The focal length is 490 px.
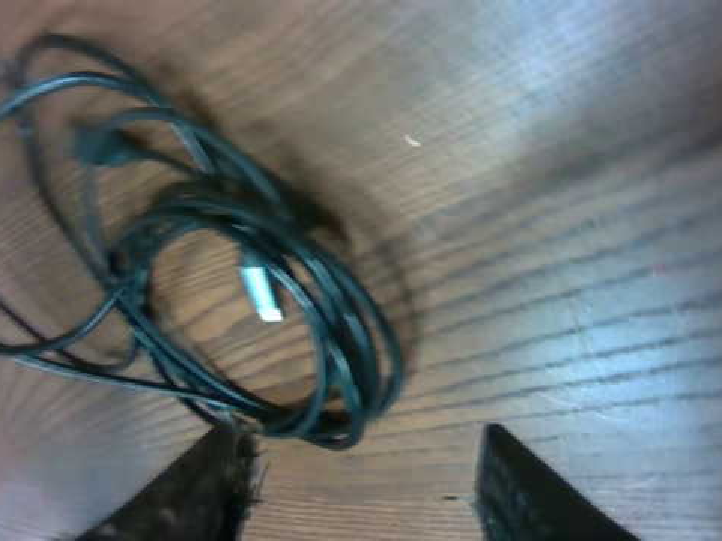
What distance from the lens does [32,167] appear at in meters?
0.235

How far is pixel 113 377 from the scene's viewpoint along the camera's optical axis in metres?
0.267

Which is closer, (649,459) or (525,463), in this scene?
(525,463)

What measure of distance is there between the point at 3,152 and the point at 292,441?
0.655ft

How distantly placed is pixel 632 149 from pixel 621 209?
15mm

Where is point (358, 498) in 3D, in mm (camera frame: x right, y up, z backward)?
(-1, -107, -230)

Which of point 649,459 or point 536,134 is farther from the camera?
point 649,459

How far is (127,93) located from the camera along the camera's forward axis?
181mm

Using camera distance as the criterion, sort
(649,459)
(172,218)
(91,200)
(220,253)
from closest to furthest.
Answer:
(649,459) < (172,218) < (220,253) < (91,200)

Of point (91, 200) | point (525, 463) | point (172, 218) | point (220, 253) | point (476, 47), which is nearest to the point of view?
point (525, 463)

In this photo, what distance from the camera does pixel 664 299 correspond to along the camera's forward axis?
4.95 inches

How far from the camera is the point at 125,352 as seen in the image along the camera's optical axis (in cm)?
27.1

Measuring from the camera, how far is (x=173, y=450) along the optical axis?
296 millimetres

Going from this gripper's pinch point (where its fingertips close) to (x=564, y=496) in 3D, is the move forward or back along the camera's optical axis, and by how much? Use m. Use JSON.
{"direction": "back", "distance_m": 0.030}

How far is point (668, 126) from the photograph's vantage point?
109mm

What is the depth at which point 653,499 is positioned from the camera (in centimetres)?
15.4

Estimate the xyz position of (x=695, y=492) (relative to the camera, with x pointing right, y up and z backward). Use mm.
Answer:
(102, -68, -146)

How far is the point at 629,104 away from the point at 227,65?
11.8 cm

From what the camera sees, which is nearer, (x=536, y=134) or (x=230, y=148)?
(x=536, y=134)

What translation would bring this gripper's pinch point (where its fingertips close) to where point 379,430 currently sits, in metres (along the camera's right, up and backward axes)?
(0.006, -0.032, -0.106)

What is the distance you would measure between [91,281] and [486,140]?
0.218 meters

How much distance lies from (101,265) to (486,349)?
0.183m

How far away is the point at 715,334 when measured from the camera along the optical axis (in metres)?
0.123

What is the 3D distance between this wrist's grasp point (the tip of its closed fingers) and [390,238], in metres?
0.077

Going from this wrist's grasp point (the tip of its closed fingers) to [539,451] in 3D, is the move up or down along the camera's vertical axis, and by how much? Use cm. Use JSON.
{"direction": "down", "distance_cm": 2.8}

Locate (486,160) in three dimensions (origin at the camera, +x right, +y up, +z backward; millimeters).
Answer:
(34, 30, -132)

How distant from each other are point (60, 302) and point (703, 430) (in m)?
0.308
